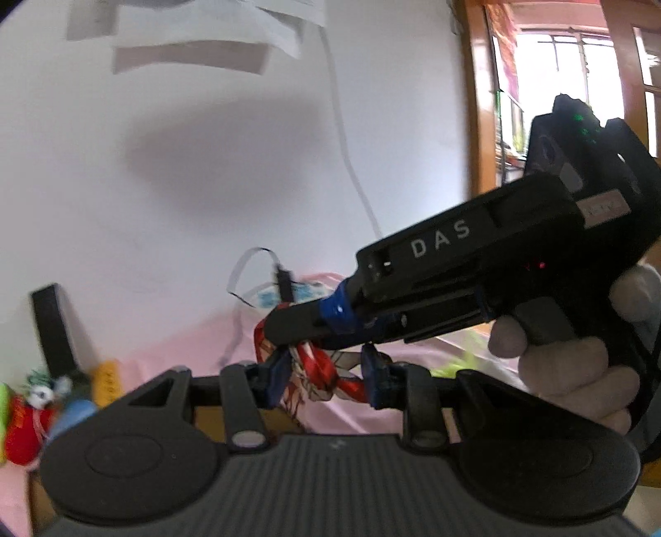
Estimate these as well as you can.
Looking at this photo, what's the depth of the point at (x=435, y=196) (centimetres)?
The camera is 116.7 cm from the point at (x=435, y=196).
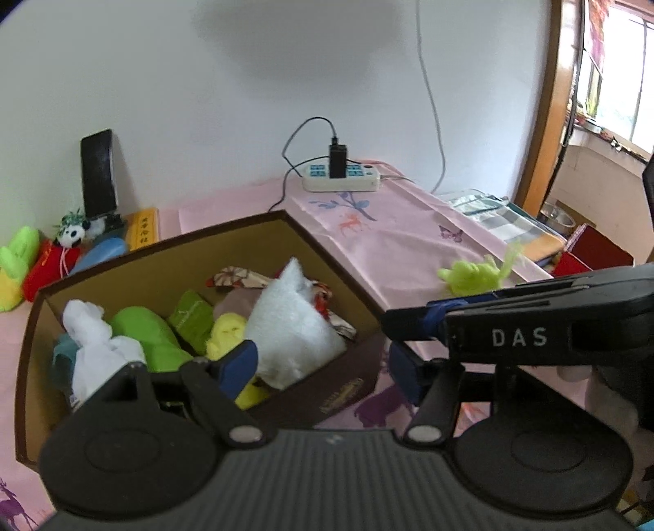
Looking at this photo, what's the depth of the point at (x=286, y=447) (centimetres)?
The camera is 5.4 cm from the point at (x=286, y=447).
